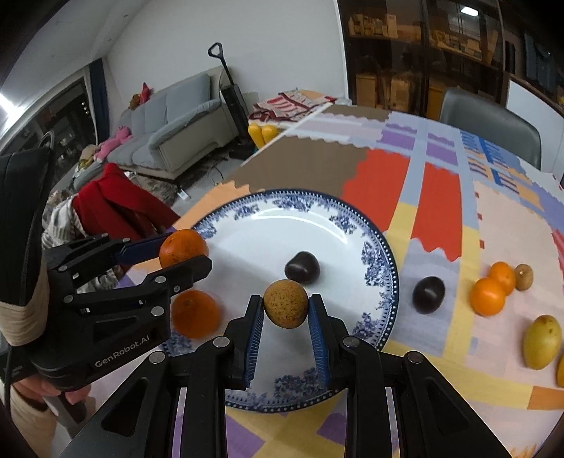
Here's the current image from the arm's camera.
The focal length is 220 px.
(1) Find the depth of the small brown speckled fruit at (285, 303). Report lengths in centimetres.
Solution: 11
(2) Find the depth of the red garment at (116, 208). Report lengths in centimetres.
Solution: 35
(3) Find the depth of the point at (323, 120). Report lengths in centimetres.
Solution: 42
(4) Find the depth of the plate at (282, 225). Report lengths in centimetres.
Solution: 23
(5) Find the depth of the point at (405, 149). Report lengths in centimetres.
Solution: 31
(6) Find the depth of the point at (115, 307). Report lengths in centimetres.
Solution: 9
